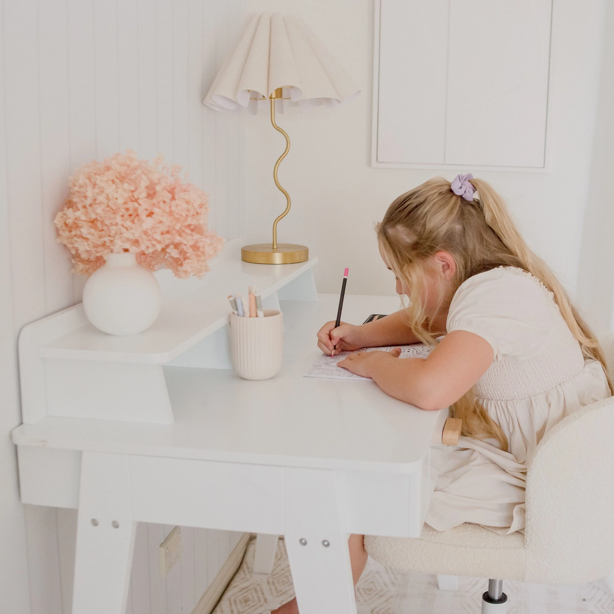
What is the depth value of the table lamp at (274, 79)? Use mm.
Roughly 2410mm.
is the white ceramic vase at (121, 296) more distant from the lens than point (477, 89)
Nope
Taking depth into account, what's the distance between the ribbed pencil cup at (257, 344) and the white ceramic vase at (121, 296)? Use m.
It comes to 0.277m.
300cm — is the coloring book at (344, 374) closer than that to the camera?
Yep
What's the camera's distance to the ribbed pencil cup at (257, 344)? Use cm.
That's 193.5cm.
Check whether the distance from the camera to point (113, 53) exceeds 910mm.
Yep
